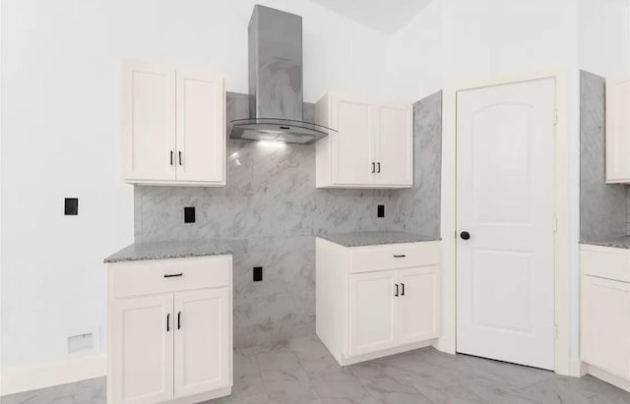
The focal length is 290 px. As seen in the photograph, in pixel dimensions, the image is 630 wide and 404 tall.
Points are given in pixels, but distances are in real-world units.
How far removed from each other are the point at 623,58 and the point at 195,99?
3309 millimetres

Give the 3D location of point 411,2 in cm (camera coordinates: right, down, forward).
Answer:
(91, -187, 267)

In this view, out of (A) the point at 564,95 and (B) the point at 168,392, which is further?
(A) the point at 564,95

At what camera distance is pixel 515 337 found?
2166mm

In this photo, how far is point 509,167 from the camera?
2.18 meters

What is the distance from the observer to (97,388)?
192 cm

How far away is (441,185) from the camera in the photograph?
2426mm

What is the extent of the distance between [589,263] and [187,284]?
2.68 m

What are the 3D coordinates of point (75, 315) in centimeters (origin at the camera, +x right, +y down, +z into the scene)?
(-170, 80, 202)

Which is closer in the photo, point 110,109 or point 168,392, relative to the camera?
point 168,392

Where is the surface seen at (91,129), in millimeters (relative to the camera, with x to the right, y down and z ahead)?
(-1604, -522, 2041)

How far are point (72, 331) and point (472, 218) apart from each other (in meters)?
3.10

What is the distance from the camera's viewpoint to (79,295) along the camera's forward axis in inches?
79.7

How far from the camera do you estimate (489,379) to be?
1.98 metres

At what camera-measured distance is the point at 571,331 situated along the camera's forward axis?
6.65ft

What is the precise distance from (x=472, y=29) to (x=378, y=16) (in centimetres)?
95

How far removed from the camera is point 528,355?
2.13m

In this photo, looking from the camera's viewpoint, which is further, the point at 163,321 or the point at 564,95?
the point at 564,95

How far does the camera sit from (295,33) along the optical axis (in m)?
2.30

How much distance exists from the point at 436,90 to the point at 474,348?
2.17 m

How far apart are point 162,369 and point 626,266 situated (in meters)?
2.92
